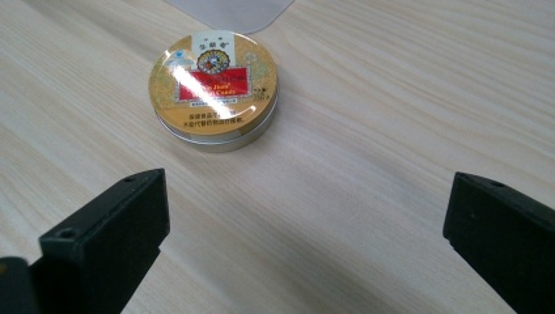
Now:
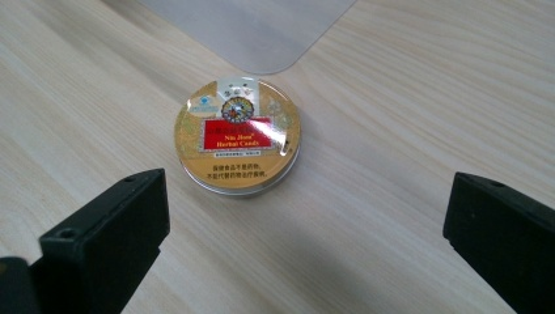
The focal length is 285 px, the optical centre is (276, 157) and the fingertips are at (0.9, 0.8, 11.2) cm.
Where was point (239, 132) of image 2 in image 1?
[215, 82]
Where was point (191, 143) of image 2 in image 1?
[167, 94]
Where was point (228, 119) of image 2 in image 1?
[204, 71]
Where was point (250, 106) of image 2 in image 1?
[226, 58]
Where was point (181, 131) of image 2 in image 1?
[156, 84]
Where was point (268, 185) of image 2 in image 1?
[247, 133]
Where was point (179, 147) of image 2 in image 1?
[155, 98]
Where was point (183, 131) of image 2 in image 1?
[158, 84]
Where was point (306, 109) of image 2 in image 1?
[285, 64]
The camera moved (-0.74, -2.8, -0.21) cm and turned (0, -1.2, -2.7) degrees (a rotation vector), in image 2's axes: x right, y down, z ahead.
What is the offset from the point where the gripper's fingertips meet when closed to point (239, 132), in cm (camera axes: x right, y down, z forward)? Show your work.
Same point in image 1: (215, 82)
Lens distortion: small
Corrected for the turn = (215, 82) rotated by (0, 1.2, 2.7) degrees = (225, 80)
Shift in y = 80 − 132 = -52 px
Pixels from centre = 80 − 157 = -77 px
Depth = (focal length × move down − pixels from centre × move ahead) / shift = (285 × (-2.8) − (-77) × (-0.21)) / (-52) = (-798 − 16.17) / (-52) = -814.17 / (-52) = 15.7 cm
Right of the camera = (x − centre x) × depth / focal length = (239 − 276) × 15.7 / 285 = -2.0 cm
Down from the camera = (y − centre y) × depth / focal length = (132 − 157) × 15.7 / 285 = -1.4 cm
Offset = (right, down, depth) − fingertips = (-2.0, -1.4, 15.7) − (0.9, 0.8, 11.2) = (-2.9, -2.2, 4.5) cm
Would closing now pinch that exact spot? no
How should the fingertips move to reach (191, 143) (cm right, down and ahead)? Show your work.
Same point in image 1: (167, 94)
Lens distortion: small
Corrected for the turn = (167, 94) rotated by (0, 1.2, 2.7) degrees = (177, 90)
Shift in y = 90 − 143 = -53 px
Pixels from centre = 90 − 157 = -67 px
Depth = (focal length × move down − pixels from centre × move ahead) / shift = (285 × (-2.8) − (-67) × (-0.21)) / (-53) = (-798 − 14.07) / (-53) = -812.07 / (-53) = 15.3 cm
Right of the camera = (x − centre x) × depth / focal length = (191 − 276) × 15.3 / 285 = -4.6 cm
Down from the camera = (y − centre y) × depth / focal length = (143 − 157) × 15.3 / 285 = -0.8 cm
Offset = (right, down, depth) − fingertips = (-4.6, -0.8, 15.3) − (0.9, 0.8, 11.2) = (-5.5, -1.6, 4.1) cm
Would closing now pinch that exact spot? no
